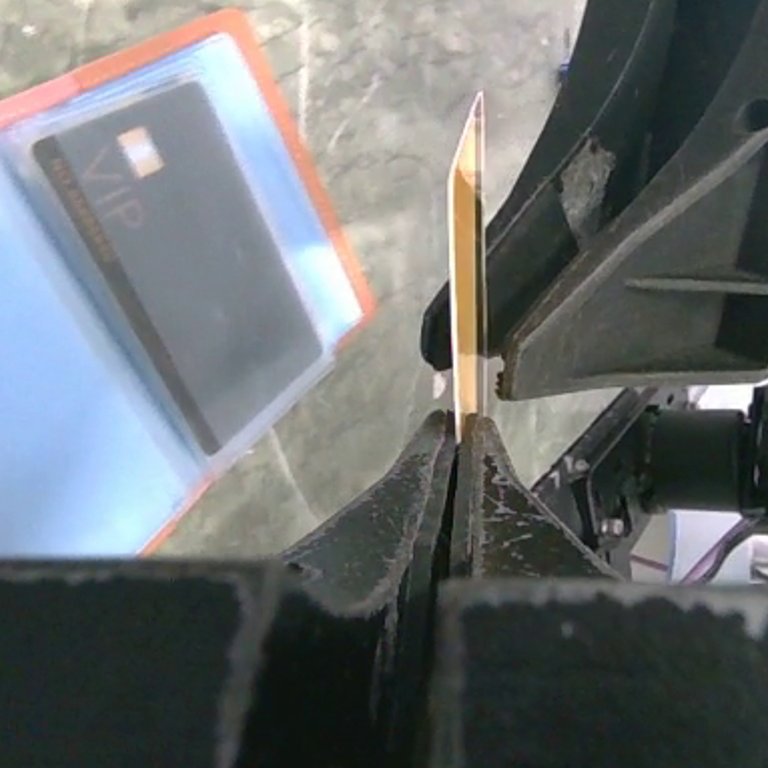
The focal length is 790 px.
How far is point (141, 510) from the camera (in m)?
0.187
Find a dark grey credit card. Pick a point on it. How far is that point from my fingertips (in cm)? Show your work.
Where the fingertips would meet: pixel (501, 441), depth ≈ 14.9 cm
Dark grey credit card: pixel (147, 177), depth ≈ 19.2 cm
Forward = object depth − fingertip depth = 19.2 − 14.9 = 4.3 cm
Right of the fingertips ≈ -8.7 cm
Down from the fingertips ≈ -5.9 cm
Straight-line distance = √(forward² + right² + down²) = √(4.3² + (-8.7)² + (-5.9)²) = 11.4 cm
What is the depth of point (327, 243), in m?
0.243
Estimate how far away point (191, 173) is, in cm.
20.3
